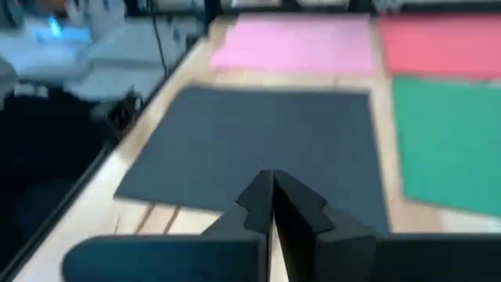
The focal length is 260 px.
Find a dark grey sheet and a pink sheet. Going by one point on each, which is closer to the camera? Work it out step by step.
Dark grey sheet: pixel (232, 132), depth ≈ 37.7 cm
Pink sheet: pixel (284, 42), depth ≈ 56.8 cm
Comparison: 37.7 < 56.8
Closer: dark grey sheet
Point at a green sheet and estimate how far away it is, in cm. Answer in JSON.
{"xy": [448, 110], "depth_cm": 35.9}
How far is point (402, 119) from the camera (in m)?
0.358
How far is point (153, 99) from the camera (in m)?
0.464
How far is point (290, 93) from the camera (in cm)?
43.0
